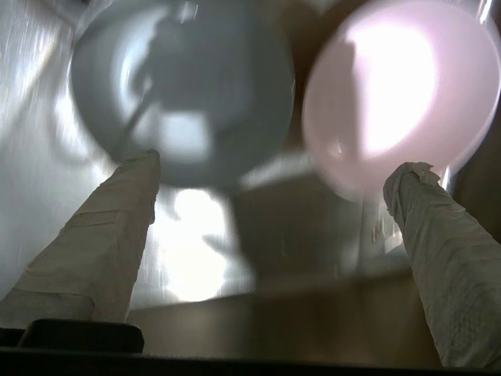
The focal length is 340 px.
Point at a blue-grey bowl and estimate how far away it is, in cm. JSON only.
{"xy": [185, 94], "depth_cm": 23.9}
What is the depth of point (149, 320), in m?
0.314
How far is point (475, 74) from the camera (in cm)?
22.6
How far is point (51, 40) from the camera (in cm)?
20.9
